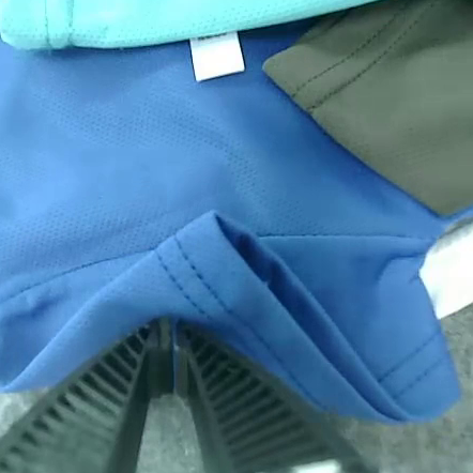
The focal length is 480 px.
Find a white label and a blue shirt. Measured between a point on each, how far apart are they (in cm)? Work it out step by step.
White label: at (216, 56), depth ≈ 13.8 cm
Blue shirt: at (73, 176), depth ≈ 13.2 cm
Offset in the image plane ≈ 5.3 cm
Depth offset = 13.8 - 13.2 = 0.6 cm
Distance = √(offset in the image plane² + depth offset²) = √(5.3² + 0.6²) = 5.3 cm
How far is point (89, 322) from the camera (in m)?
0.122
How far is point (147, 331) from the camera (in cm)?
12.1
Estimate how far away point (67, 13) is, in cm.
13.4
